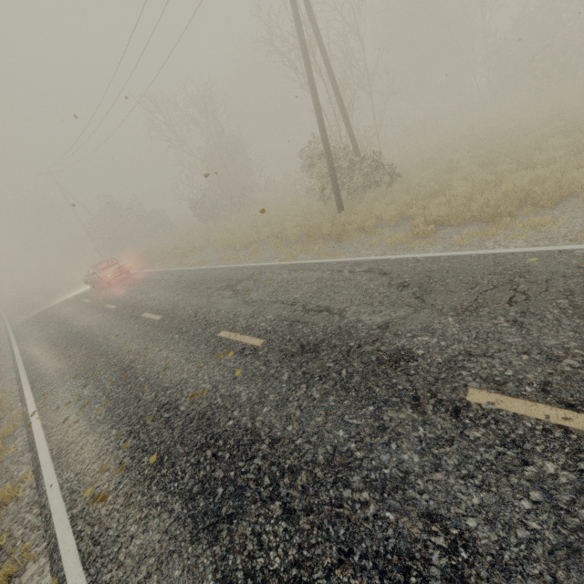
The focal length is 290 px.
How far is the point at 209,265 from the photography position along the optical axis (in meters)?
14.0

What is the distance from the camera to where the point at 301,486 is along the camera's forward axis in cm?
297

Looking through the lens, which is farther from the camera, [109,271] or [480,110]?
[480,110]

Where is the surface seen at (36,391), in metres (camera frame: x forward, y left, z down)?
(8.02, 7.01, 2.75)

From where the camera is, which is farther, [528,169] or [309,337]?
[528,169]

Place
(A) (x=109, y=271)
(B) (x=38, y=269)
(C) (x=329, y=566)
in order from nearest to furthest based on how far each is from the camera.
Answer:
(C) (x=329, y=566), (A) (x=109, y=271), (B) (x=38, y=269)

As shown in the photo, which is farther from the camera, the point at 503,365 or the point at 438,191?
the point at 438,191

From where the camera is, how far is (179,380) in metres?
5.59

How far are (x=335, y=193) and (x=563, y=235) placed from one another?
25.8 ft

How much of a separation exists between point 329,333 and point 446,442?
2.50 meters

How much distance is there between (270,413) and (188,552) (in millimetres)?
1599

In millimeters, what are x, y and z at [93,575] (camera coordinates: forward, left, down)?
(3088, 2099, 2996)

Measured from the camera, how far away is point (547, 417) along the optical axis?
8.70ft

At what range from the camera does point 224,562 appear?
8.79ft

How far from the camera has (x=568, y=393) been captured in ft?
9.07

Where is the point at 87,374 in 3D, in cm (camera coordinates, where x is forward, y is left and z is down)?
(760, 533, 215)

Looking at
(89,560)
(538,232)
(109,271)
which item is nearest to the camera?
(89,560)

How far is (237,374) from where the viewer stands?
500 cm

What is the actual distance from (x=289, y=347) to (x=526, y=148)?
11236 mm

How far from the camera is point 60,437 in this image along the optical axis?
559cm

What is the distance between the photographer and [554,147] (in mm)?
9633
